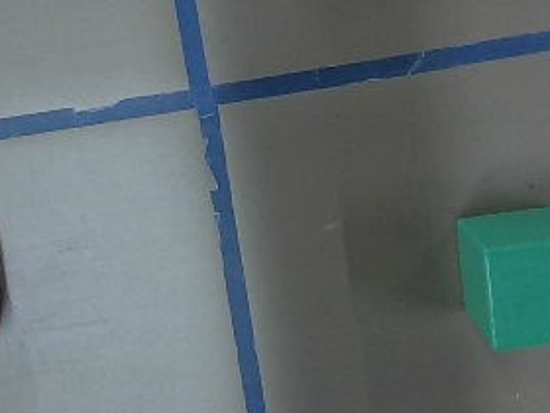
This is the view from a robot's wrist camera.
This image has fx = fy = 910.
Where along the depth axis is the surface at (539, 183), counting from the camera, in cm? The surface at (539, 183) sits about 45.6cm away.
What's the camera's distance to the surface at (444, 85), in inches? Around 17.3in.
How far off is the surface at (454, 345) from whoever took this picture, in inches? Depth: 18.8in.
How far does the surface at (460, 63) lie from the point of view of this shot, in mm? Estimated at 438mm.
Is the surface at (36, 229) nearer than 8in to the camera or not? no
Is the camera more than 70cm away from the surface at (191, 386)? no
